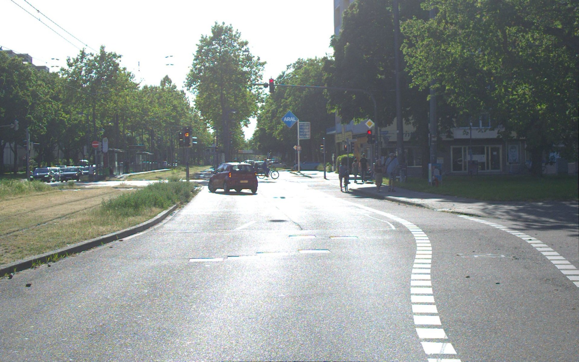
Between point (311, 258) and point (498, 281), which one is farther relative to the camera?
point (311, 258)

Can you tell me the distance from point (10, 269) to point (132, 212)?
12734mm

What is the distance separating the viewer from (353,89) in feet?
196

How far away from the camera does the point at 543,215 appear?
27.4m

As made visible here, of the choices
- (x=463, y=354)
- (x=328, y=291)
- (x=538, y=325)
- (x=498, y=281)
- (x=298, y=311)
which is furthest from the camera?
(x=498, y=281)

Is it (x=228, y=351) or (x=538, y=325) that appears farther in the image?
(x=538, y=325)

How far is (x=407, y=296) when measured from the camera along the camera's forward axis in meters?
11.7

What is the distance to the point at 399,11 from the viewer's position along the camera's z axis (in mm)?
61655

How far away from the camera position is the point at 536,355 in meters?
8.43

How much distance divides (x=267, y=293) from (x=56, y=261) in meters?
4.83

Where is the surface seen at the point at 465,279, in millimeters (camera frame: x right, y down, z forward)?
(2317, 1320, 13444)

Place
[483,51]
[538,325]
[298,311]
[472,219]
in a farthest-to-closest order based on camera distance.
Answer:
[483,51]
[472,219]
[298,311]
[538,325]

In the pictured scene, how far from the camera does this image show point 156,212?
2693cm

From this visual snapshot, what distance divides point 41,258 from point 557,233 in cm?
1113

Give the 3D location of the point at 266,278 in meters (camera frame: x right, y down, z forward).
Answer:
(-0.28, 1.31, 13.42)

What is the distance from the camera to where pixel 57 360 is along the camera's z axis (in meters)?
8.05

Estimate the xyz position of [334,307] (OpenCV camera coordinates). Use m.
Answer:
(0.50, 1.36, 10.87)

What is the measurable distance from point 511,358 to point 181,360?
2614mm

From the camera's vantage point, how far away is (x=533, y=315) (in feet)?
34.4

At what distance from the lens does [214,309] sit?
10.8 meters

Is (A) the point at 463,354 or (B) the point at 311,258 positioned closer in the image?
(A) the point at 463,354

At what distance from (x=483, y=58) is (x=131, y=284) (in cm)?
2639

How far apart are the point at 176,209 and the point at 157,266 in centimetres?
1540
